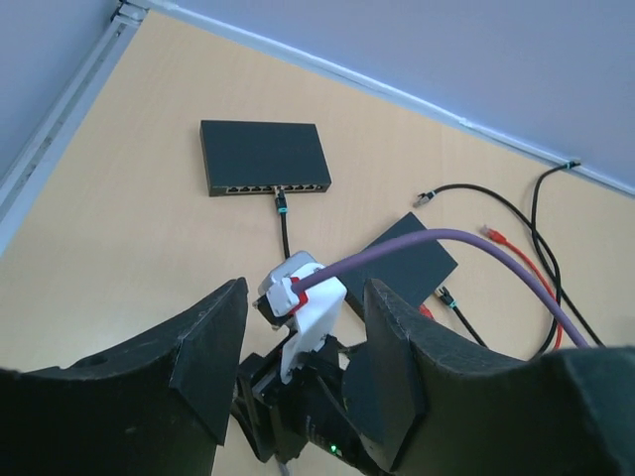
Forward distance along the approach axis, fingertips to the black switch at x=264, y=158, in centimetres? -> 31.8 centimetres
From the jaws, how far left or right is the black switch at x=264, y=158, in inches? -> Left: 2.6 inches
